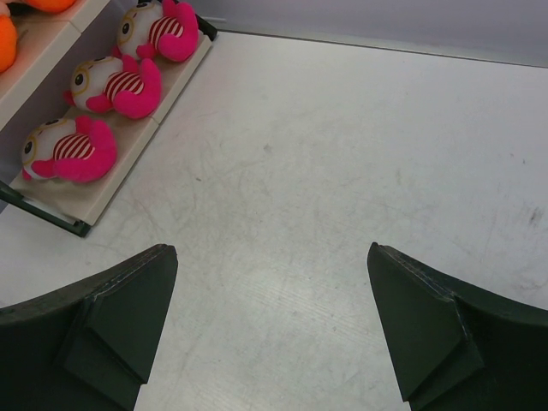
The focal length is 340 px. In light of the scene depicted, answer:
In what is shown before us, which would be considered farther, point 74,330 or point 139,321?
point 139,321

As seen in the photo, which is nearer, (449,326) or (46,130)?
(449,326)

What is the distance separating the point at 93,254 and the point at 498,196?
618 mm

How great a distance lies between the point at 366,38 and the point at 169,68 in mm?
395

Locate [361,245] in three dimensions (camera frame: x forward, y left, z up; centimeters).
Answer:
(45.1, -12.0, -5.5)

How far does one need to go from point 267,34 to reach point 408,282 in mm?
725

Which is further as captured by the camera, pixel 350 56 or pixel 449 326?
pixel 350 56

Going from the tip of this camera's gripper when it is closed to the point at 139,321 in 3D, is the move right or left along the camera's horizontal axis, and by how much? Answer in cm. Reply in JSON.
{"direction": "left", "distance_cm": 4.1}

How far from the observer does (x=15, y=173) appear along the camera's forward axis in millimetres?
700

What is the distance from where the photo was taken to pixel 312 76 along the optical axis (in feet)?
2.029

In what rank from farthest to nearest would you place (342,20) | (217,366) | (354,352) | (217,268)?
1. (342,20)
2. (217,268)
3. (217,366)
4. (354,352)

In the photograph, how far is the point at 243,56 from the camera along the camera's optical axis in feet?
2.290

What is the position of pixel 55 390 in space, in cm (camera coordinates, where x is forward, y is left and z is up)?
(7.0, 4.6, -3.9)

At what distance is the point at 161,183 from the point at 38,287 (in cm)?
27.3

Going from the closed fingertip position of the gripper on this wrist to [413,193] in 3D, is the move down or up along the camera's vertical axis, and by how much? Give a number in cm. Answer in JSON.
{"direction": "up", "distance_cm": 3.3}

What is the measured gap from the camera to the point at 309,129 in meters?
0.564

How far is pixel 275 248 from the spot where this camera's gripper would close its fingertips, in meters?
0.336

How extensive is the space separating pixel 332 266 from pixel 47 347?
40.5cm

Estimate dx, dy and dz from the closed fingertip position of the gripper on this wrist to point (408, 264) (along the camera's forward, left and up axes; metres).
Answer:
(-0.037, -0.048, -0.001)

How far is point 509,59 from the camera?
1.735ft

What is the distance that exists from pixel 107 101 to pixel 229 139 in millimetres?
237

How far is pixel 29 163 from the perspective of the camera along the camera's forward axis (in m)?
0.579

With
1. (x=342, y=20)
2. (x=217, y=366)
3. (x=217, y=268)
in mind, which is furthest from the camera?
(x=342, y=20)

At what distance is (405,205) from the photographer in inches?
18.11

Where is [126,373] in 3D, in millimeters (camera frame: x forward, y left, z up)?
(102, 44, -52)

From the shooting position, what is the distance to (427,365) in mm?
93

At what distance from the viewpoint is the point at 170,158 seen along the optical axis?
620 mm
